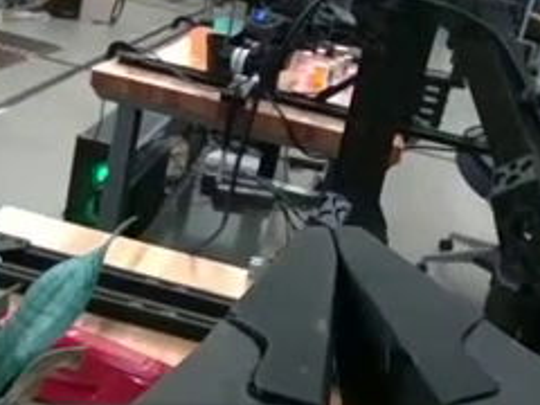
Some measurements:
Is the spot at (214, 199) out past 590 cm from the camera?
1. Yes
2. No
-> 2
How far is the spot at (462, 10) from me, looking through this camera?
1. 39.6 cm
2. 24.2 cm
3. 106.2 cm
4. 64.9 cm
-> 4
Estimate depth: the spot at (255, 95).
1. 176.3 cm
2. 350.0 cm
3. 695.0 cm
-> 1
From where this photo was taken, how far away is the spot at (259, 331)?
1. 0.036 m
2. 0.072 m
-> 2
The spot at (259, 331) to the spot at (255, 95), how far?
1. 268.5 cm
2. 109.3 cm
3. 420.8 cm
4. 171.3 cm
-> 4
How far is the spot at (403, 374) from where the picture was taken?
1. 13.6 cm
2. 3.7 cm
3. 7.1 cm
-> 3
